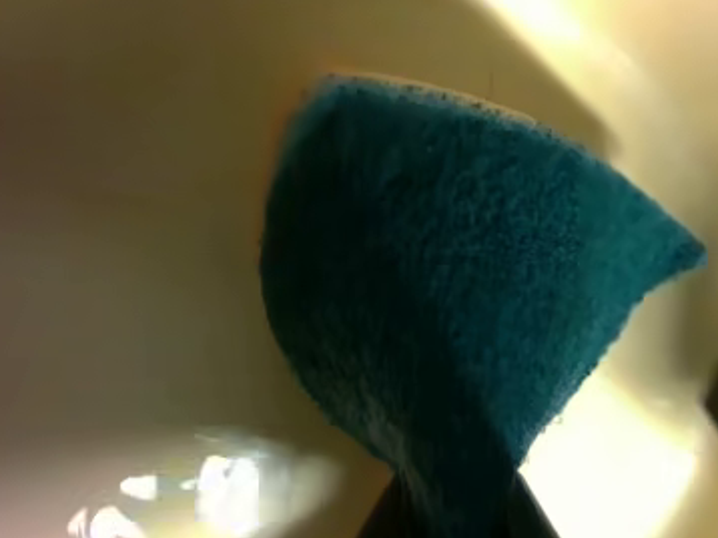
the green sponge, width
I need it in centimetres. Answer in a sentence. It measures about 4.9 centimeters.
Distance of the green sponge from the lens, in centimetres? Tell me briefly. Close to 8.0 centimeters.
